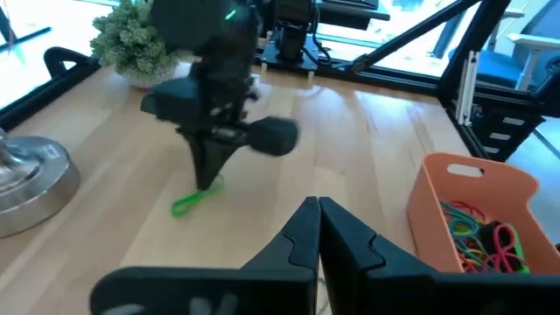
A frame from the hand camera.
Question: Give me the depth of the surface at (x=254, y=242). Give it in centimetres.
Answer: about 31.4 cm

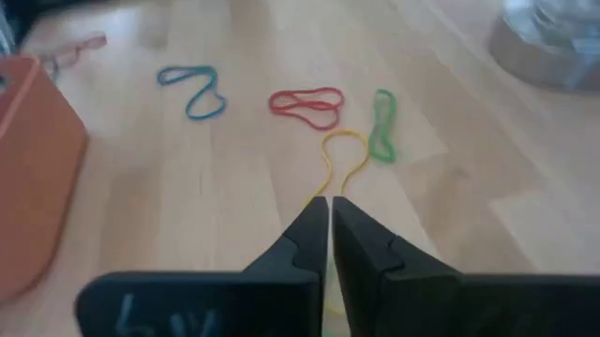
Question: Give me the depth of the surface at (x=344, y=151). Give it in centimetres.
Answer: about 25.1 cm

